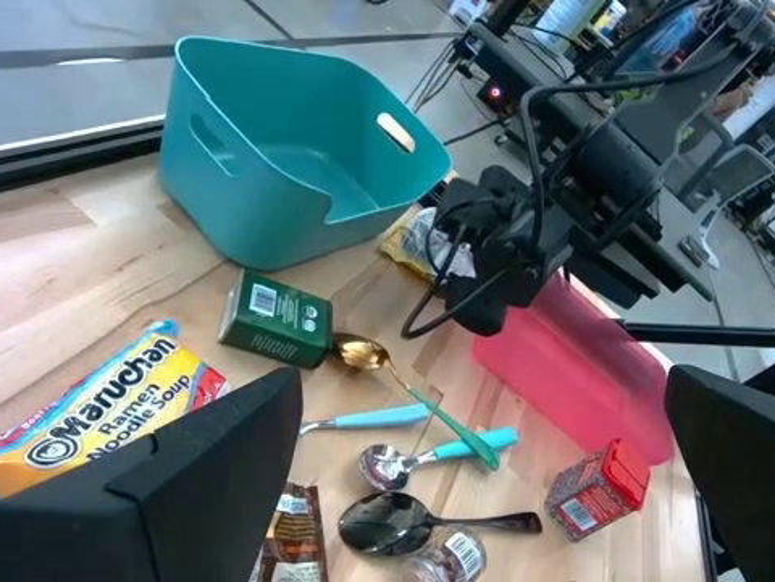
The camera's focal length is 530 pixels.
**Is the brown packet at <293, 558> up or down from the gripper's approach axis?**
down

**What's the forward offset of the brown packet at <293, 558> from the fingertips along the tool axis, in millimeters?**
140 mm

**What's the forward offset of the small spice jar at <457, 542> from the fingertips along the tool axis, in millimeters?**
186 mm

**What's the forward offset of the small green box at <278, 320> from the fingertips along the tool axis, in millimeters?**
277 mm

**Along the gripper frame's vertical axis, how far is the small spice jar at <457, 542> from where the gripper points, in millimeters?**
229 mm down

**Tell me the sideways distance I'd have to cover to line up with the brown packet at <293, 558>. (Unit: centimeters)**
9.7 cm left

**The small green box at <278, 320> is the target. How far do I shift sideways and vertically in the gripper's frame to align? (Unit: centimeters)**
13.6 cm left, 10.1 cm down

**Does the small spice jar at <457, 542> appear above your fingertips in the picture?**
no

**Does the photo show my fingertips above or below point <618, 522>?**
above

